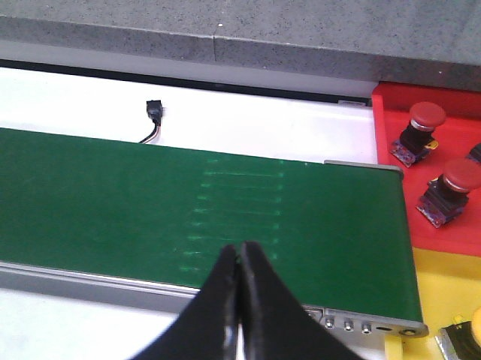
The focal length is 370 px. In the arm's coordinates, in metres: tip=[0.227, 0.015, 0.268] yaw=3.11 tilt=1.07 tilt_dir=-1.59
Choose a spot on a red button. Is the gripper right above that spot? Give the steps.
Red button: pixel (428, 114)
Spot straight below the gripper: below the image
Gap right in the image ≈ 0.201 m
Gap up in the image ≈ 0.261 m
Image right, in the arm's axes = (cos(yaw), sin(yaw)) = (cos(3.11), sin(3.11)) = (-1.000, 0.032)
Image up, in the arm's axes = (-sin(yaw), cos(yaw)) = (-0.032, -1.000)
Move = gap right × image right + gap up × image up = 0.201 × (-1.000, 0.032) + 0.261 × (-0.032, -1.000) = (-0.209, -0.255) m
New position = tip + move = (0.227, 0.015) + (-0.209, -0.255) = (0.018, -0.240) m
Length of the move = √((-0.209)² + (-0.255)²) = 0.330 m
Lined up (within 0.02 m)? 0.330 ≥ 0.02, so no
